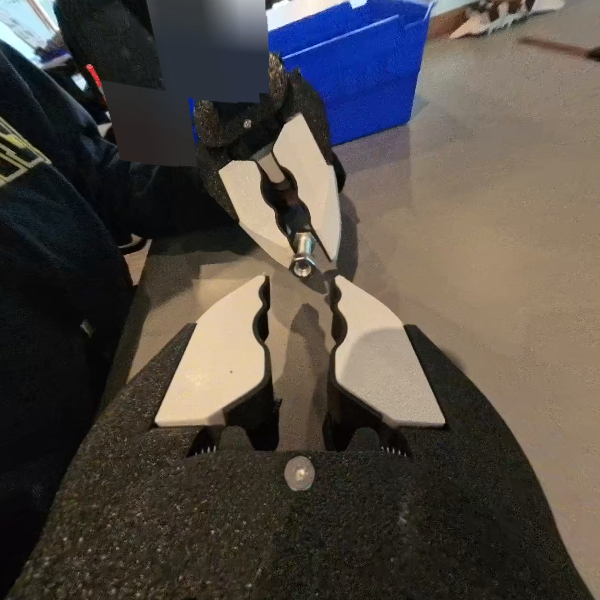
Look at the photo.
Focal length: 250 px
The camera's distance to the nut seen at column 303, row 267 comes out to 13.7 centimeters.
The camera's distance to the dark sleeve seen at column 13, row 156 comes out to 18.2 centimeters.
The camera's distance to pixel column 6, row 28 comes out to 310.8 centimeters.
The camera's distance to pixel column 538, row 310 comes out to 15.8 centimeters.
